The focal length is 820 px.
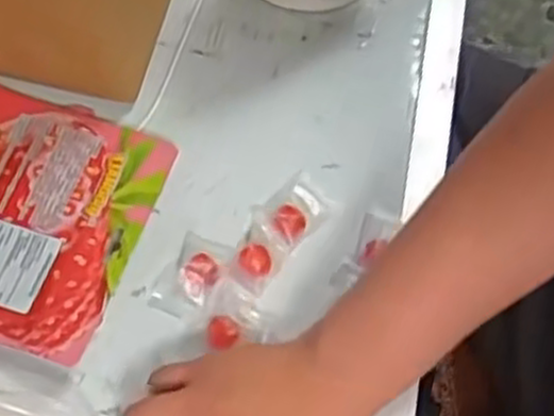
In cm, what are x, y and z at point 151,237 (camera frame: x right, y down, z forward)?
(-8.1, 1.9, 52.7)

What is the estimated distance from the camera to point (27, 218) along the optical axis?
51.8cm

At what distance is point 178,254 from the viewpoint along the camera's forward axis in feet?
1.717

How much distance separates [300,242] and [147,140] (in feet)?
0.394

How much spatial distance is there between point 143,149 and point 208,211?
0.059 m

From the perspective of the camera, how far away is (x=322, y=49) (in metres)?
0.579

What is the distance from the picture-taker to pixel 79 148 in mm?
534

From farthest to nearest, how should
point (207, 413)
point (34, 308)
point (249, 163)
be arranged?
point (249, 163) → point (34, 308) → point (207, 413)

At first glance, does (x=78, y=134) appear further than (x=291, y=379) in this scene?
Yes

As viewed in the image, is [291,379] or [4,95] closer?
[291,379]

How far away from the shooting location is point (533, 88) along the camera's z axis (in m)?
0.424

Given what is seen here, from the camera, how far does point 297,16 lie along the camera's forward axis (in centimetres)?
58.7

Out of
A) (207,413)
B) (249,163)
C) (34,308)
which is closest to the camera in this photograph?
(207,413)

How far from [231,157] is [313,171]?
0.181 feet

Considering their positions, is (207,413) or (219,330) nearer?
(207,413)

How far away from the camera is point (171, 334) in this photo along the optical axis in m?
0.509

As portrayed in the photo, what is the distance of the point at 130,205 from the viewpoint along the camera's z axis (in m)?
0.516

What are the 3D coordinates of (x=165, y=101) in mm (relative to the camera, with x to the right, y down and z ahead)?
(-76, -73, 560)

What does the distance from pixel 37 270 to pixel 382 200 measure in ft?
0.729

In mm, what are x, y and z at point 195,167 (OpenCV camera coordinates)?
(-54, -27, 537)

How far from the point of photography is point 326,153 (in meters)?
0.551

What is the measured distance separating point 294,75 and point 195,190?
11.2 centimetres

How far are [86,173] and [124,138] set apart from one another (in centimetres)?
3.4
